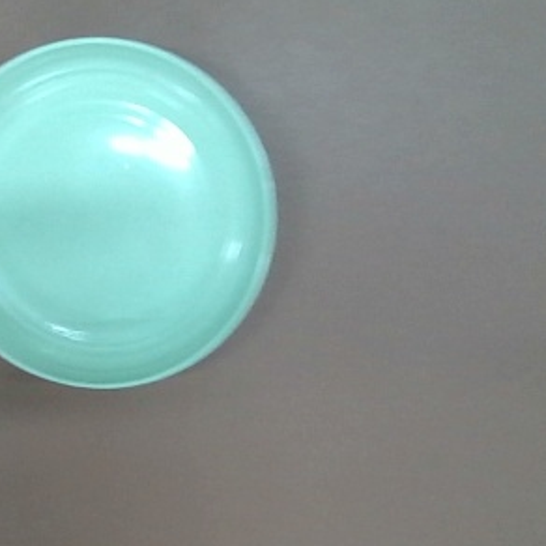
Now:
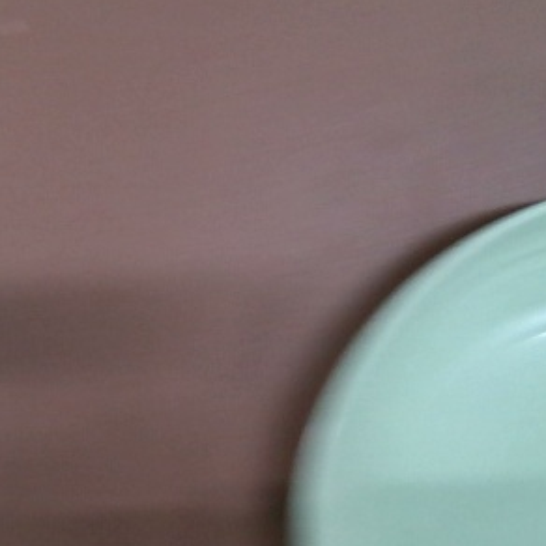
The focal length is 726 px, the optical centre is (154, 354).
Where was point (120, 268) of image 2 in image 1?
out of view
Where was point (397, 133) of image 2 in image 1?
out of view
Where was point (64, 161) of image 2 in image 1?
out of view
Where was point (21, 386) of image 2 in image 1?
out of view
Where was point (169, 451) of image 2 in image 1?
out of view
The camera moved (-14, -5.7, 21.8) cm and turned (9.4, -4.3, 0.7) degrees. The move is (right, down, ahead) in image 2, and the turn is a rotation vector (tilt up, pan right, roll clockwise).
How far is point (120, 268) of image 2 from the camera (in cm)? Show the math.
Match in image 1: out of view, so can't triangulate
Depth by eye ≈ 23.1 cm
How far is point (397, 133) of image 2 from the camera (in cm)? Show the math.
Match in image 1: out of view, so can't triangulate
Depth by eye ≈ 22.0 cm
